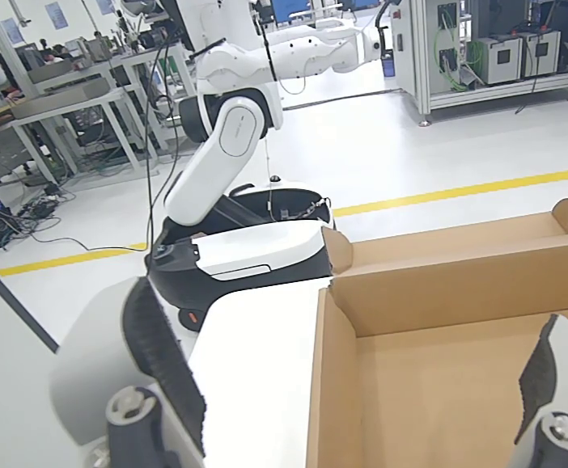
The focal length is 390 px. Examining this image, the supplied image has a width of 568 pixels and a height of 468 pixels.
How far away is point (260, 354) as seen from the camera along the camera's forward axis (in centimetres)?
40.2

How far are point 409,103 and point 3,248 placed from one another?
3.215 meters

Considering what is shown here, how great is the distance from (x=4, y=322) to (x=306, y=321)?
37.8cm

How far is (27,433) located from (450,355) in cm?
51.7

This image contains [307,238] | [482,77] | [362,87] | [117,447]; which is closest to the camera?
[117,447]

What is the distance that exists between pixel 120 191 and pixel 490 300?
10.442ft

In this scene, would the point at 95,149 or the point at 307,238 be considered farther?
the point at 95,149

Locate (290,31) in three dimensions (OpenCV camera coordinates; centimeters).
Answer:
(2.0, -54.0, 113.5)

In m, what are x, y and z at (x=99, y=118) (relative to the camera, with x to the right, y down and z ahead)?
(-1.617, -1.002, 3.843)

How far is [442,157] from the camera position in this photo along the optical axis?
229.6cm

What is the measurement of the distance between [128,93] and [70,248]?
1565 millimetres

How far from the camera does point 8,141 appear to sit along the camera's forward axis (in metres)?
3.728

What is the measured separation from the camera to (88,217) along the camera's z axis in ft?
9.606

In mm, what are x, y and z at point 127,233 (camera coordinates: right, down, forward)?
(-943, 4, 2534)

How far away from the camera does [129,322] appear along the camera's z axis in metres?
0.104

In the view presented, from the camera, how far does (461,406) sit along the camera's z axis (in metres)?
0.271

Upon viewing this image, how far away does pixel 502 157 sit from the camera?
2133mm

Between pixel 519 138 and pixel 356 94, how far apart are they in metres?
1.820

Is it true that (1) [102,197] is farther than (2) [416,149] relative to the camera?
Yes

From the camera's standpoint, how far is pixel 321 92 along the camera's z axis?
159.80 inches

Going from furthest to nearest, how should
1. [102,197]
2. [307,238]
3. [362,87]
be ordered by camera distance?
[362,87], [102,197], [307,238]

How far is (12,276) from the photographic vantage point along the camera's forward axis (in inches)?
98.22

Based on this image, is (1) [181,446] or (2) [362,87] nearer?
(1) [181,446]
